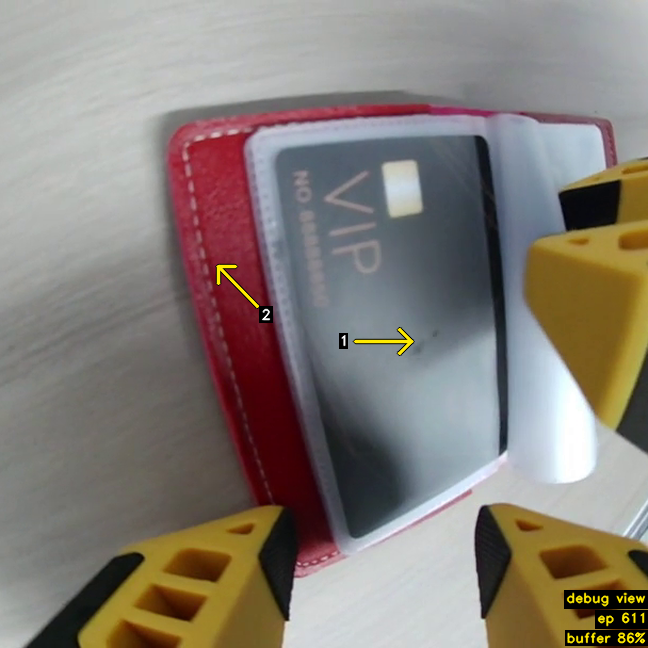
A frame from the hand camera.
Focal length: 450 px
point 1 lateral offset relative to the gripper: 7 mm to the right
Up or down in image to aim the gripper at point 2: up
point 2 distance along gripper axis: 14 mm
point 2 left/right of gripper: left
